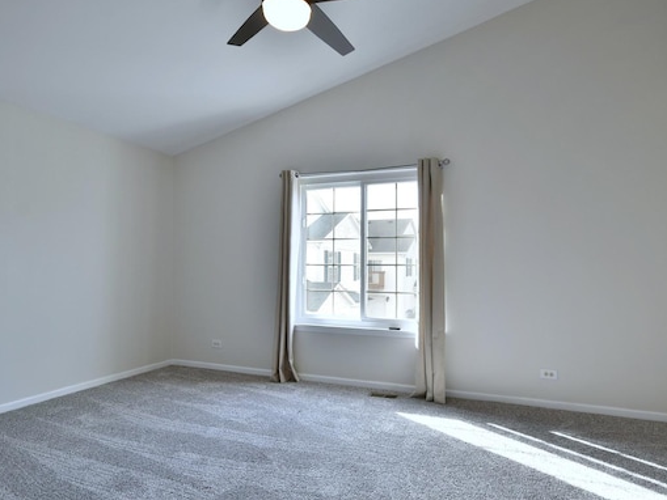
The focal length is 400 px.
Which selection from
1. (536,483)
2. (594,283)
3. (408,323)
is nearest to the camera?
(536,483)

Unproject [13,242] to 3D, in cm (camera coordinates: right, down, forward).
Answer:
(-264, -5, 356)

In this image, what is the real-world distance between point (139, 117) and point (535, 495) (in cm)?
444

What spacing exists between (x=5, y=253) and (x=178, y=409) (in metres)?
1.90

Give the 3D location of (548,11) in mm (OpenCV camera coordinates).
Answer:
(1893, -2096, 3472)

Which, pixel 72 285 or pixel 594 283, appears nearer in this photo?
pixel 594 283

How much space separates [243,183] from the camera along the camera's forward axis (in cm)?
468

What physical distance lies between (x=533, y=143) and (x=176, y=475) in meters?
3.65

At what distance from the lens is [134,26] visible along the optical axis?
9.75 feet

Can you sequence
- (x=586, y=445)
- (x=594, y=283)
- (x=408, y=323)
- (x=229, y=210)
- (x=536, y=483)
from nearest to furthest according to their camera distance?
(x=536, y=483) → (x=586, y=445) → (x=594, y=283) → (x=408, y=323) → (x=229, y=210)

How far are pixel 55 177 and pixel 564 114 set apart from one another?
4555 millimetres

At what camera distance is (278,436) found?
9.43 ft

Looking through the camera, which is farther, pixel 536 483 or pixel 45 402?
pixel 45 402

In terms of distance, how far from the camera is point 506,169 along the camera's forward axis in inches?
140

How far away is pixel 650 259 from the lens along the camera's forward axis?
3.05m

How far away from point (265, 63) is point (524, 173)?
8.15 ft

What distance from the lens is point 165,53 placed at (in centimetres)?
330

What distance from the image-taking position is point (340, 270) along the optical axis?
433 cm

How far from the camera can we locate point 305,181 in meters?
4.47

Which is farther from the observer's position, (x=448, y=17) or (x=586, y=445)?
(x=448, y=17)

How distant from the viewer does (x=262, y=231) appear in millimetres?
4548

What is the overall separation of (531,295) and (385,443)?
1.80m

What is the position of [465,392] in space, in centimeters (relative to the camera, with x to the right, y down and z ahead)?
(123, 132, 362)
